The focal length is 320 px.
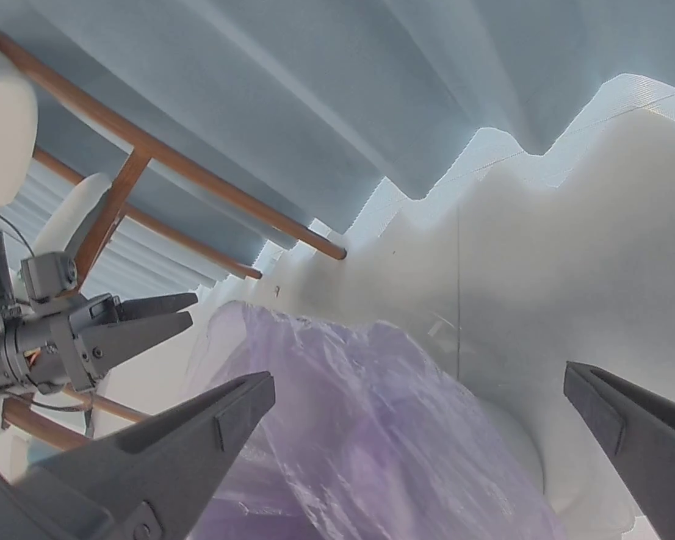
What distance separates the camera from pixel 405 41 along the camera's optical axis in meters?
0.327

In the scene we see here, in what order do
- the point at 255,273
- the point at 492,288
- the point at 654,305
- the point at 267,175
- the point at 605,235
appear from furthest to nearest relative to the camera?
the point at 255,273 > the point at 267,175 > the point at 492,288 > the point at 605,235 > the point at 654,305

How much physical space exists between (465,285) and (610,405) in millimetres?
356

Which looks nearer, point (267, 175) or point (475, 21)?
point (475, 21)

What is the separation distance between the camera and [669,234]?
208mm

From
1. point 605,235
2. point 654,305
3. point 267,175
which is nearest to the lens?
point 654,305

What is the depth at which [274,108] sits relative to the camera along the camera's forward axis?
449mm

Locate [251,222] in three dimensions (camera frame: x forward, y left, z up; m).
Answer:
(0.711, 0.193, 0.102)

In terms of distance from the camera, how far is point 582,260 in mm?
282

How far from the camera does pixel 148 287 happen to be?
1.326 metres

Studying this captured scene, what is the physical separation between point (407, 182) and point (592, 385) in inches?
16.43

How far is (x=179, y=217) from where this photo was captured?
29.24 inches

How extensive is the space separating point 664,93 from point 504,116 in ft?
0.803

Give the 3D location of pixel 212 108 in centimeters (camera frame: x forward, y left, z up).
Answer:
(42.4, 19.2, 22.4)

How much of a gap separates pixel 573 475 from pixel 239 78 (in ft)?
2.039

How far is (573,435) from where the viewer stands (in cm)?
23.1

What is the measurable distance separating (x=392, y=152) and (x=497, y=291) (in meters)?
0.235

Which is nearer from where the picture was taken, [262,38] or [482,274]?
[262,38]

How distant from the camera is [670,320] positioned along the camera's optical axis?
190mm

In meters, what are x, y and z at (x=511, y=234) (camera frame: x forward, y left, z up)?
(0.371, -0.227, 0.044)

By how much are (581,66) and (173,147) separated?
1.990 feet

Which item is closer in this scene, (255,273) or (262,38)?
(262,38)

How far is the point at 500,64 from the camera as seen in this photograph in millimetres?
240
